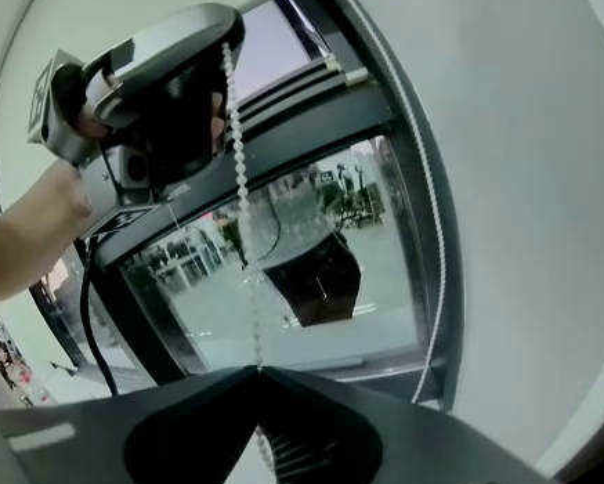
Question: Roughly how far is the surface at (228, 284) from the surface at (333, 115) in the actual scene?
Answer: Roughly 46 cm.

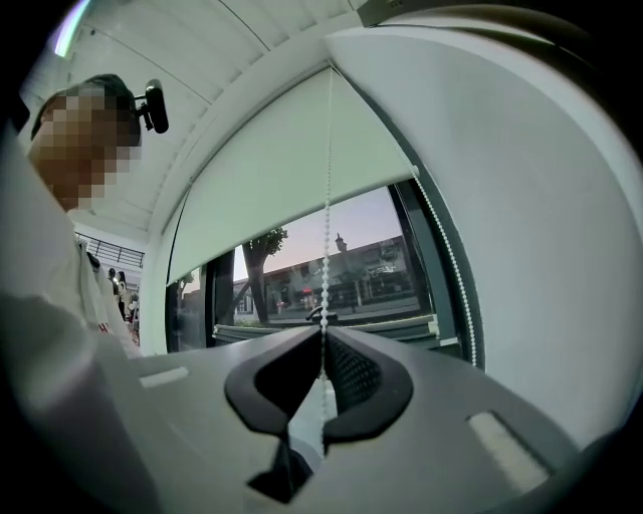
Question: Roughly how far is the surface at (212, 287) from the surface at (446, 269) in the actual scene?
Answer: Roughly 81 cm.

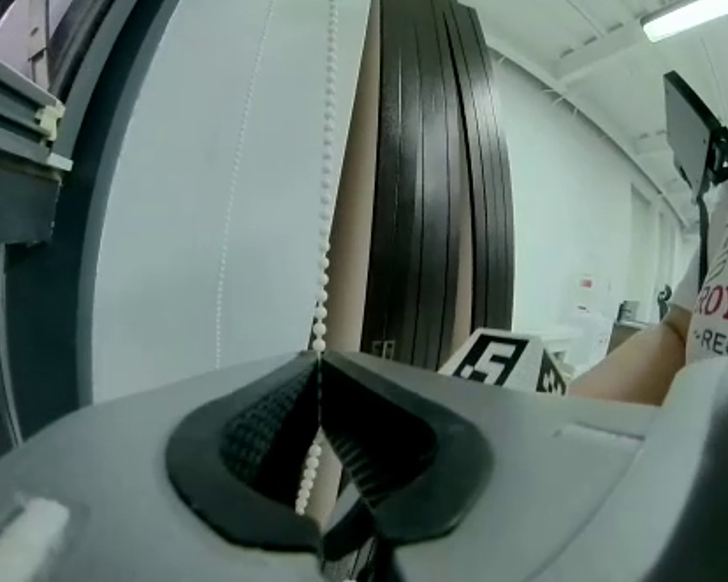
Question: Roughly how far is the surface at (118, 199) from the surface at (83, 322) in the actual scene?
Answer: Roughly 14 cm.

